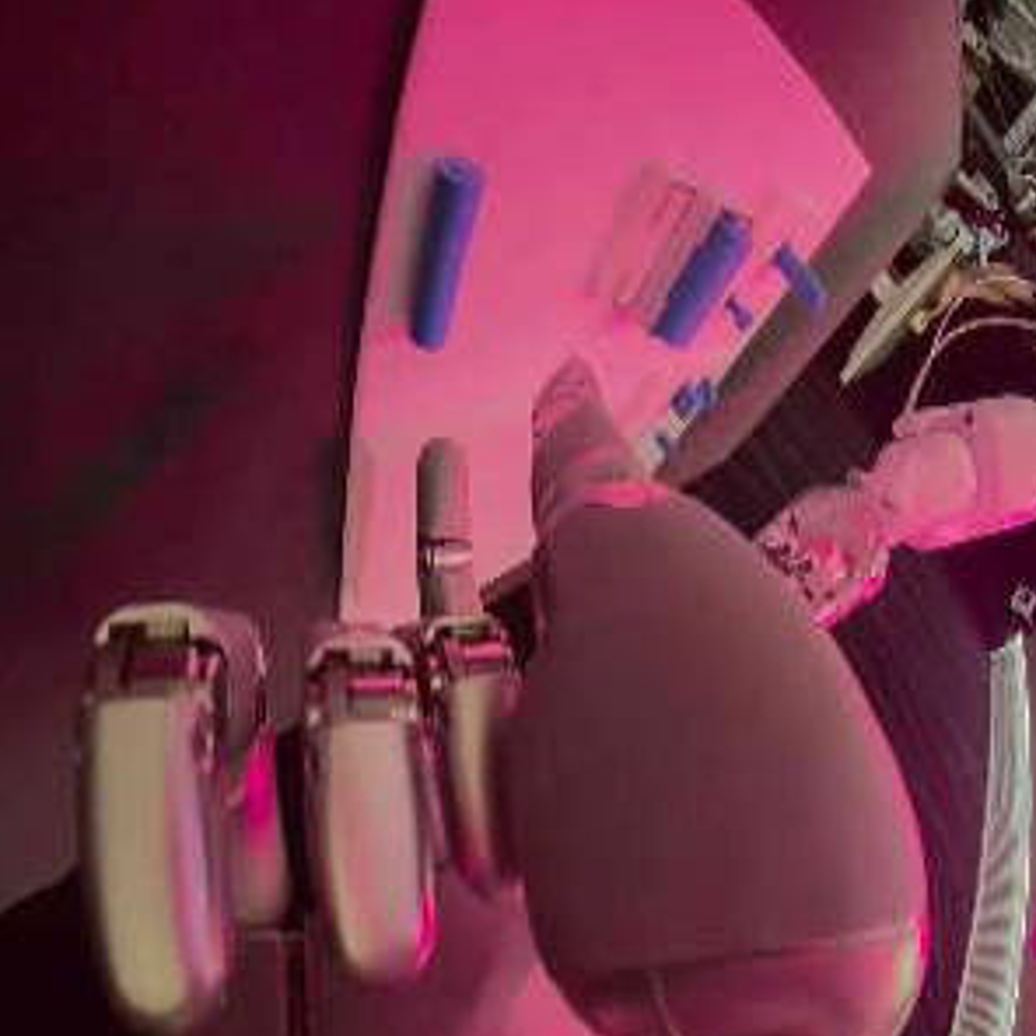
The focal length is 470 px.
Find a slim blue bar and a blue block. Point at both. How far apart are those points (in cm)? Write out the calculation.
Slim blue bar: at (442, 250), depth: about 12.0 cm
Blue block: at (705, 278), depth: about 19.7 cm
Difference across the image: about 11.1 cm
Depth difference = 19.7 - 12.0 = 7.7 cm
Straight-line distance = sqrt(difference across the image^2 + depth difference^2) = sqrt(11.1^2 + 7.7^2) = 13.5 cm
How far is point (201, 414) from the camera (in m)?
0.12
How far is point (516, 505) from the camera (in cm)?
33.0
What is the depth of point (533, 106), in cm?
11.4
